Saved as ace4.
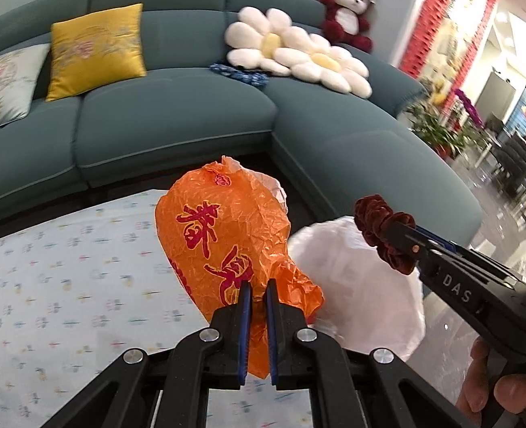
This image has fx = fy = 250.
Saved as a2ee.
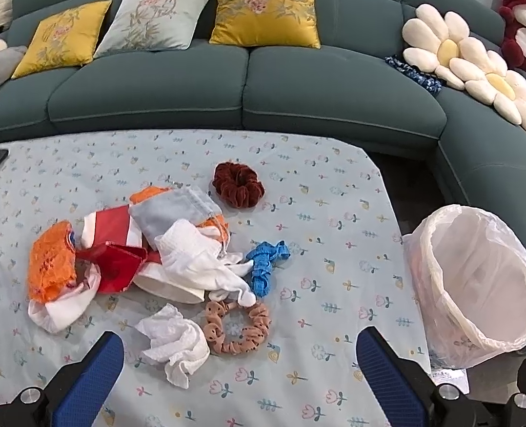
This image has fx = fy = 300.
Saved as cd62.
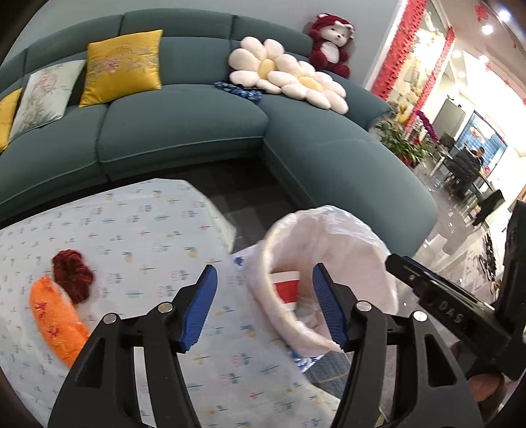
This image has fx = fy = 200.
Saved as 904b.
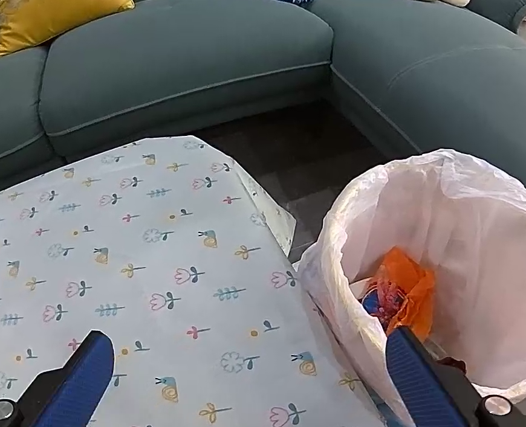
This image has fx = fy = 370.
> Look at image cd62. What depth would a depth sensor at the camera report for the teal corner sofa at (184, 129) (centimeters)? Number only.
64.6
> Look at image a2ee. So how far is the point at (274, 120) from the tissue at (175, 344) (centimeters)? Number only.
76.9
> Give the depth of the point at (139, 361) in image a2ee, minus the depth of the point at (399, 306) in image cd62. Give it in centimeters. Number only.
-54.2
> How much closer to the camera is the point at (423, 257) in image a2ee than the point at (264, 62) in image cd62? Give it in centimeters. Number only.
66.8
